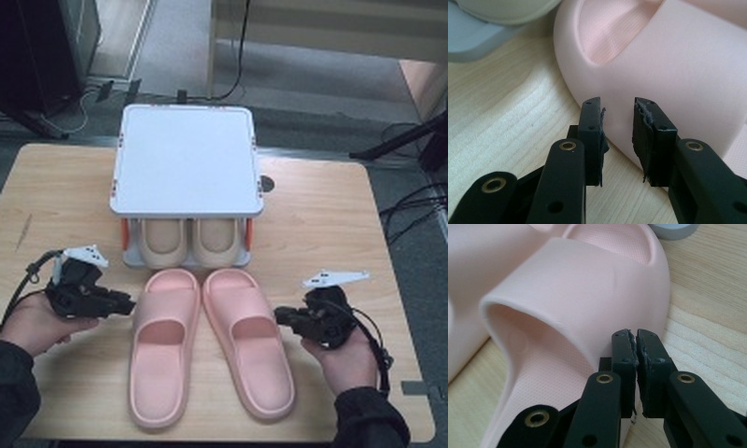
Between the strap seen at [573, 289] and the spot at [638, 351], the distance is 1.7 inches.
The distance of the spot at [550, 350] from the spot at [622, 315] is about 3.3 inches.
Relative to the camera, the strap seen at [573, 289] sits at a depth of 3.9 inches.
